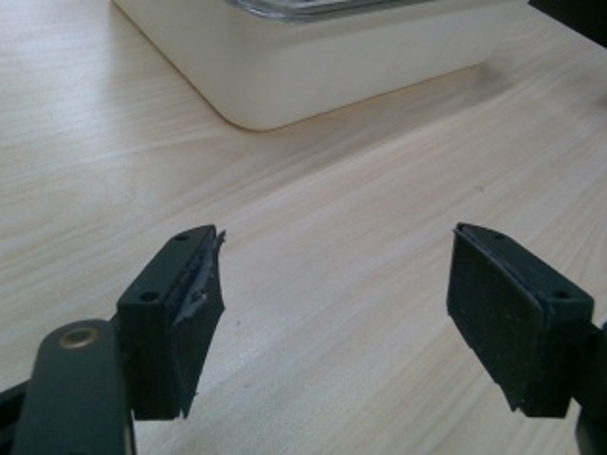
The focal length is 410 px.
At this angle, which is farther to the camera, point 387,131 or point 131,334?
point 387,131

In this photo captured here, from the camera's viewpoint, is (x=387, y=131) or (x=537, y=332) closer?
(x=537, y=332)

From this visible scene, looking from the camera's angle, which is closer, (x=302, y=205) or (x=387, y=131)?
(x=302, y=205)

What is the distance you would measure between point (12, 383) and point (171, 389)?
97mm

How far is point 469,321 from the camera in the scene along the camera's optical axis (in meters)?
0.09

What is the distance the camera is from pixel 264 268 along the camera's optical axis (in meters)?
0.18

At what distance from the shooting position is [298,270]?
186 millimetres

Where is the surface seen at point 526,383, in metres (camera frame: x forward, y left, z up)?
(0.072, -0.039, -0.027)

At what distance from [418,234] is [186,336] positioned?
0.17 m

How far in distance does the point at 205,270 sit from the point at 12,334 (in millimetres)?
99

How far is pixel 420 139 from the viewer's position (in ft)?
0.90

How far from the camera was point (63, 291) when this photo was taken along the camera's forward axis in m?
0.15

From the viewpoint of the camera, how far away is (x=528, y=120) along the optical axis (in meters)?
0.33

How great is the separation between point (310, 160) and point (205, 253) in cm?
15.2

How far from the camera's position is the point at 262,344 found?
0.16m

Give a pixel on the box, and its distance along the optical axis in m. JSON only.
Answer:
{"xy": [274, 78], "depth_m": 0.206}

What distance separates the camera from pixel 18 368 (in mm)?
135

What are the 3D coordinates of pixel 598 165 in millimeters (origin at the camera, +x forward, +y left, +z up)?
(313, -223, 47)
